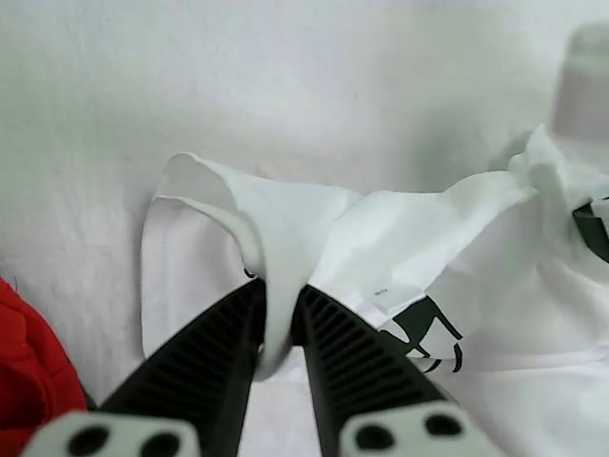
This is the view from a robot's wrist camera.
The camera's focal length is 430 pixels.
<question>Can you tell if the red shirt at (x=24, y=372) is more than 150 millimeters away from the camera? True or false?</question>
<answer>True.</answer>
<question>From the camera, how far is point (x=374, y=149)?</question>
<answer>248 millimeters.</answer>
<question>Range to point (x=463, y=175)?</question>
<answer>251 millimeters.</answer>
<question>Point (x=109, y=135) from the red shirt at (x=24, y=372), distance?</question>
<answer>132 millimeters.</answer>
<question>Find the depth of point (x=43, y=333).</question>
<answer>232 millimeters.</answer>
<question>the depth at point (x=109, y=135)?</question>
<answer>244 millimeters.</answer>
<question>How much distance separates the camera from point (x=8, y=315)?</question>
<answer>215 millimeters.</answer>
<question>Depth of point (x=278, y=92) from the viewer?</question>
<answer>242 millimeters.</answer>
